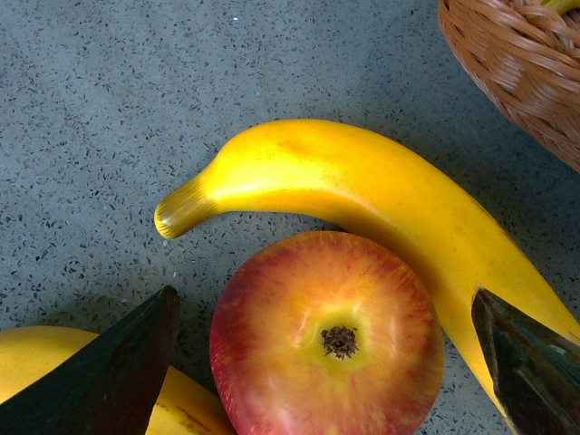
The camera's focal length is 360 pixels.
- How do I reposition the tool tip sideways and up or down so it's aimed at the apple in meters?
= right 0.001, down 0.004
- The woven wicker basket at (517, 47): how far in front of the fingers, along the direction the hand points in meters?
= 0.073
- What left/right and up/down correction puts the woven wicker basket dead ahead of the jaws in meters?
= right 0.077, up 0.059
